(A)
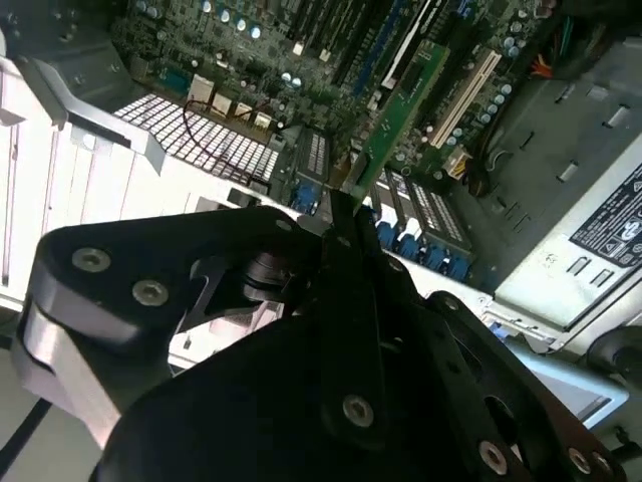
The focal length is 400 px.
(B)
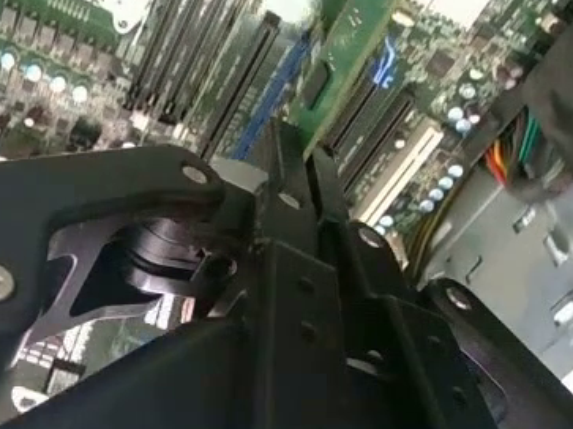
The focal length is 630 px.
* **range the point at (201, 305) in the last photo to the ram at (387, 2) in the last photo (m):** 0.09
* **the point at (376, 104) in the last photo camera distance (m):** 0.34
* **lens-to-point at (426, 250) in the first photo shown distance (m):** 0.29
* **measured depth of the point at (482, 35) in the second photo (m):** 0.31
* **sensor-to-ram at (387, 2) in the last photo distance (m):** 0.15
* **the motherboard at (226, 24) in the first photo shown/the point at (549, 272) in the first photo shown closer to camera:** point at (549, 272) in the first photo shown
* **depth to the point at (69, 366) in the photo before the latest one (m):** 0.07
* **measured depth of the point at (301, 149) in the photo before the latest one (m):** 0.31
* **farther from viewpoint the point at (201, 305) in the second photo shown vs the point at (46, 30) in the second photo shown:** point at (46, 30) in the second photo shown
